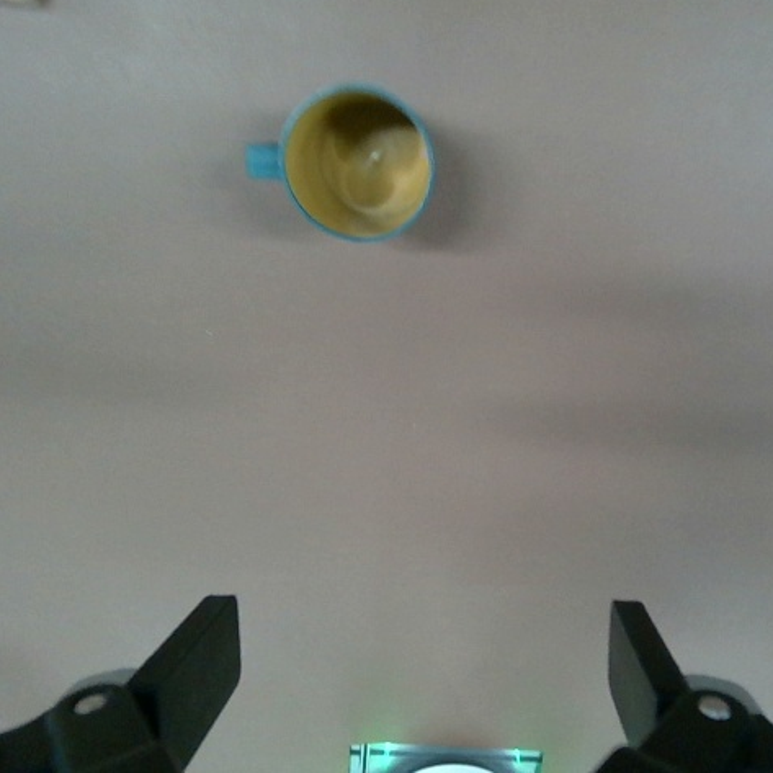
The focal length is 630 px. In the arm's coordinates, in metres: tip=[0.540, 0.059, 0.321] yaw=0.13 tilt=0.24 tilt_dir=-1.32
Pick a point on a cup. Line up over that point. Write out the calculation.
Cup: pixel (353, 156)
Where the gripper would land: (439, 312)
Error right in the picture ≈ -0.055 m
Error up in the picture ≈ 0.110 m
Picture right, in the arm's axes = (cos(yaw), sin(yaw)) = (cos(0.13), sin(0.13)) = (0.992, 0.130)
Picture up, in the arm's axes = (-sin(yaw), cos(yaw)) = (-0.130, 0.992)
Move = error right · picture right + error up · picture up = -0.055 · (0.992, 0.130) + 0.110 · (-0.130, 0.992) = (-0.069, 0.102) m
Target = tip + move = (0.540, 0.059) + (-0.069, 0.102) = (0.471, 0.161) m
Length of the move = √((-0.069)² + 0.102²) = 0.123 m
Lined up before the move (within 0.02 m)? 0.123 ≥ 0.02, so no
